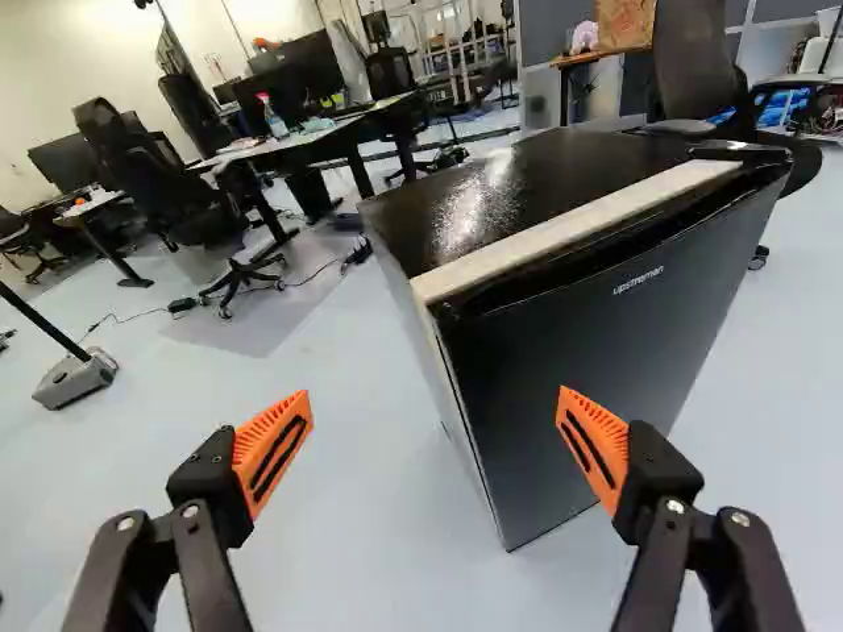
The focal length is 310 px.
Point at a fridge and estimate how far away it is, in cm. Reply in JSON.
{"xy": [593, 362], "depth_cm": 42.3}
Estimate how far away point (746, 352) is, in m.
1.042
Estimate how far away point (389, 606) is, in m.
0.773
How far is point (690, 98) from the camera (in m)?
1.167
